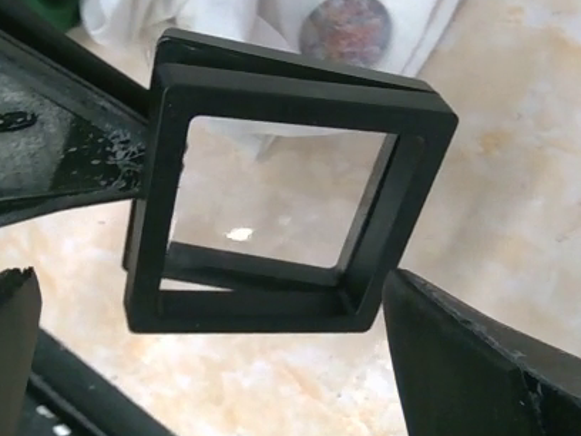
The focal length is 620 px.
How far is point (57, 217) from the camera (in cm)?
38.3
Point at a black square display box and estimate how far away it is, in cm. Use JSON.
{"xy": [224, 79], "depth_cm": 12.9}
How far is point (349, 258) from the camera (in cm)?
17.2
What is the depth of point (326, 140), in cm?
30.8
